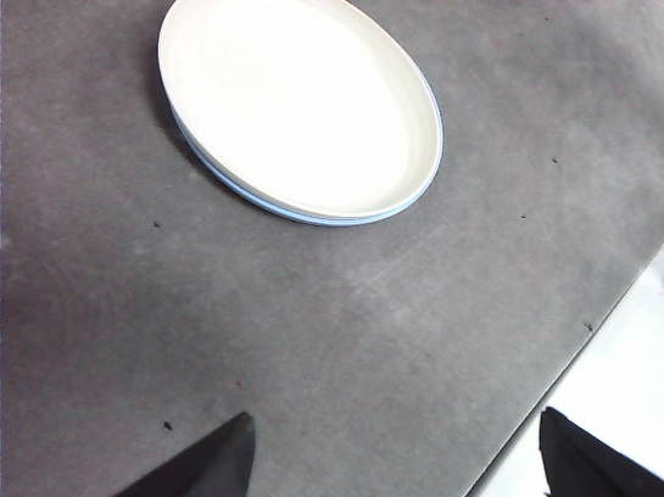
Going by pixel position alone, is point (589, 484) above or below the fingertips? Below.
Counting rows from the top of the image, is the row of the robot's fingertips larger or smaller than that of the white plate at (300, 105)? Larger.
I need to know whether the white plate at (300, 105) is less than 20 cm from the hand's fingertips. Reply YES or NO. NO.
